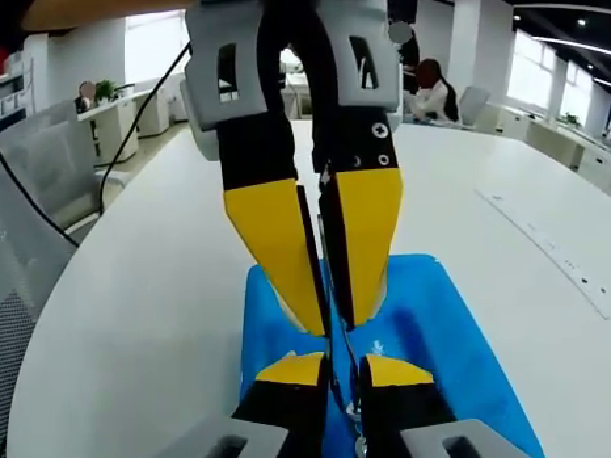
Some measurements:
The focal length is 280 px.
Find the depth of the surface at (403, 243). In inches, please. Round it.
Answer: 11
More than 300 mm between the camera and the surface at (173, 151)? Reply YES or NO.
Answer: YES.
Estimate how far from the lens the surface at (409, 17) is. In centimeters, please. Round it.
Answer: 131
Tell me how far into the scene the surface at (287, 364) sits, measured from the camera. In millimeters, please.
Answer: 94
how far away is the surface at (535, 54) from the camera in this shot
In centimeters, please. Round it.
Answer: 305
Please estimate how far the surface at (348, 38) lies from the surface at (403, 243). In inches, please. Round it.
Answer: 9
